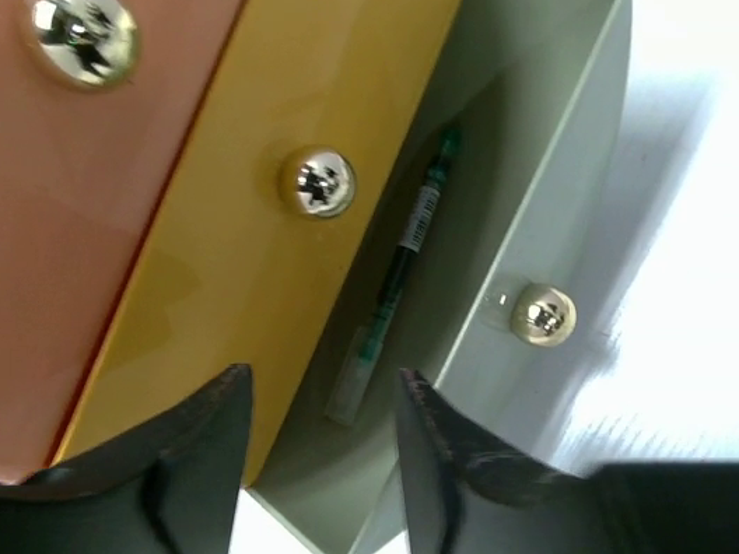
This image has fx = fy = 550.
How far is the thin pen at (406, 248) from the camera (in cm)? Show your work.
Physical size ≈ 14.1 cm
Endpoints: (337, 420), (456, 127)
Size in the image = √((456 − 337)² + (420 − 127)²) = 316 px
Depth = focal length × physical size / size in the image = 550 × 14.1 / 316 = 24.5 cm
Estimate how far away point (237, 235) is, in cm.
15.9
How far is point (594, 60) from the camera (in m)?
0.171
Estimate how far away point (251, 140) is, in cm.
15.1
